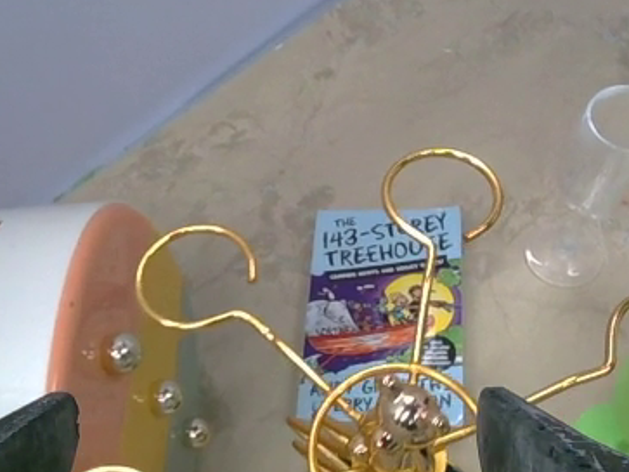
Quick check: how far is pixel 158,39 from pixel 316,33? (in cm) 18.6
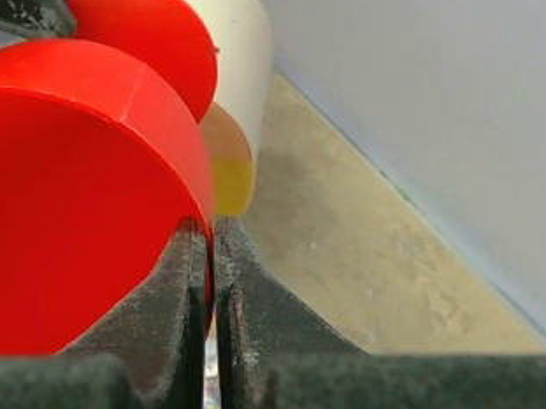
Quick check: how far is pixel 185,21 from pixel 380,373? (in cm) 25.5
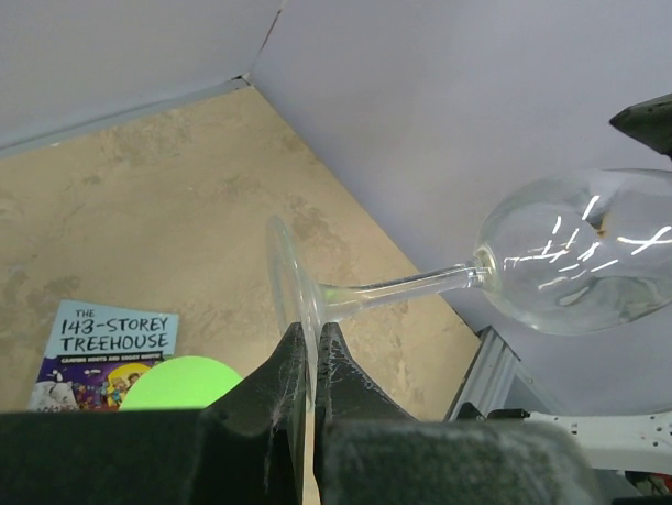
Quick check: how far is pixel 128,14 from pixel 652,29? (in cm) 67.5
